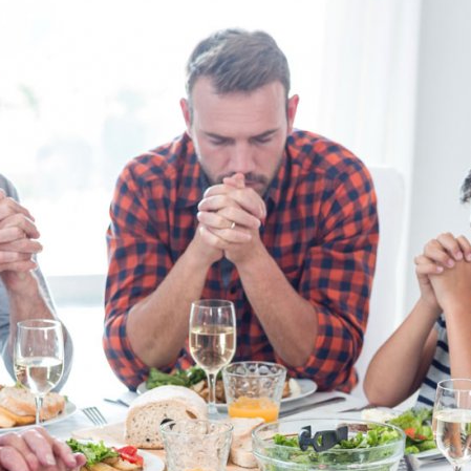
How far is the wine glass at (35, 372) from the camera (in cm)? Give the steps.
Edges: (38, 319), (38, 424)
Real size across the view: about 18.3 cm
Size in pixels = 424 - 319 = 105 px
Focal length: about 1190 px
Distance = focal length * real size / size in pixels = 1190 * 18.3 / 105 = 207.4 cm
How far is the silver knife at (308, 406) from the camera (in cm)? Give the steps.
Edges: (278, 414), (344, 397)
Real size across the view: about 13.8 cm
Size in pixels = sqrt((344 - 278)^2 + (414 - 397)^2) = 68 px
Distance = focal length * real size / size in pixels = 1190 * 13.8 / 68 = 241.5 cm
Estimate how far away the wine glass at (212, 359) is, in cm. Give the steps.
Edges: (211, 299), (211, 415)
Real size across the view: about 22.1 cm
Size in pixels = 415 - 299 = 116 px
Distance = focal length * real size / size in pixels = 1190 * 22.1 / 116 = 226.7 cm
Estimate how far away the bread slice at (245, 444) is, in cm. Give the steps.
Edges: (248, 418), (246, 468)
Real size across the view: about 8.5 cm
Size in pixels = sqrt((248 - 246)^2 + (468 - 418)^2) = 50 px
Distance = focal length * real size / size in pixels = 1190 * 8.5 / 50 = 202.3 cm
